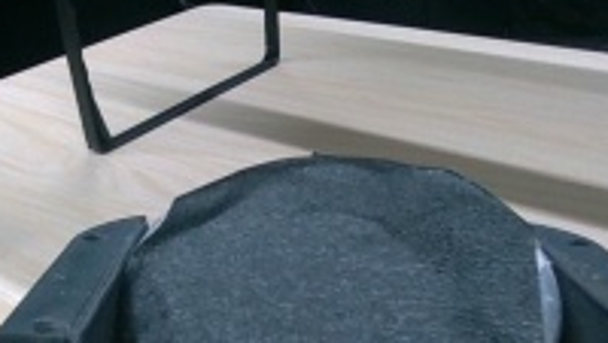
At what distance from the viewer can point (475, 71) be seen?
52.8cm

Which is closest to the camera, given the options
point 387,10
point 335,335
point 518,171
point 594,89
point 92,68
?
point 335,335

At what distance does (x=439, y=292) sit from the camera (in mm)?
67

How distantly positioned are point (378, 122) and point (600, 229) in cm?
16.6

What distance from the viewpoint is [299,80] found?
0.527 metres

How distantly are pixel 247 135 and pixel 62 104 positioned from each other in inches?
6.49

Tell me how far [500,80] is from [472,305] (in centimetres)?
46.7

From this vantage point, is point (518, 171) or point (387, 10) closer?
point (518, 171)

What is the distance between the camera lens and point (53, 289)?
0.073 m

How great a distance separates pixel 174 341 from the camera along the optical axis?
0.062m

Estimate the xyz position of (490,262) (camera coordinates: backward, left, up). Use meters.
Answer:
(-0.071, -0.020, -0.010)

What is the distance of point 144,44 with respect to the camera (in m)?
0.633

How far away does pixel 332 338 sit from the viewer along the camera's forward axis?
0.062m

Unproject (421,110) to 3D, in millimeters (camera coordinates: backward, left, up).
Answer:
(-464, -80, 41)

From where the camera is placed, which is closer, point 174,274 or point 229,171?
point 174,274

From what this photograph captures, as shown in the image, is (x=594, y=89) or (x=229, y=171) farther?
(x=594, y=89)

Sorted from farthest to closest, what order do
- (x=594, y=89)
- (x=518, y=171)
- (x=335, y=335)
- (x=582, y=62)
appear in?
1. (x=582, y=62)
2. (x=594, y=89)
3. (x=518, y=171)
4. (x=335, y=335)

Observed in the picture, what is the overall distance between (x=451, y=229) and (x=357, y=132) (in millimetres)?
364

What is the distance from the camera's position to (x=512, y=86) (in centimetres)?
49.9

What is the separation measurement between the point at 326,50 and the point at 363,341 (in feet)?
1.780

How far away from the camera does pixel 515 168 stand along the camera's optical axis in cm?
38.4

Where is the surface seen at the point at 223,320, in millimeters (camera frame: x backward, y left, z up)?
(-64, 8, -15)

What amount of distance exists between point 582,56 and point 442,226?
528 mm
